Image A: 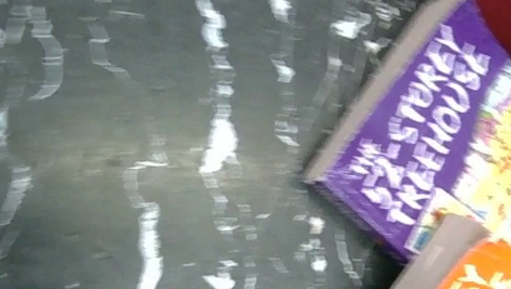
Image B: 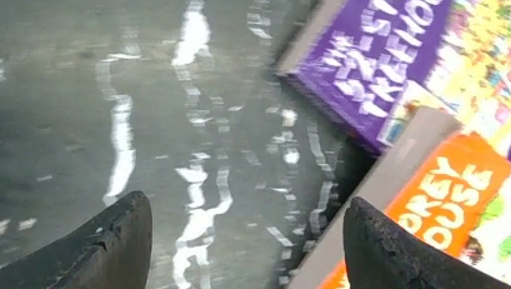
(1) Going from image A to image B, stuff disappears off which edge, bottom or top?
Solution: Top
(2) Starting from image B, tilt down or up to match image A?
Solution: Up
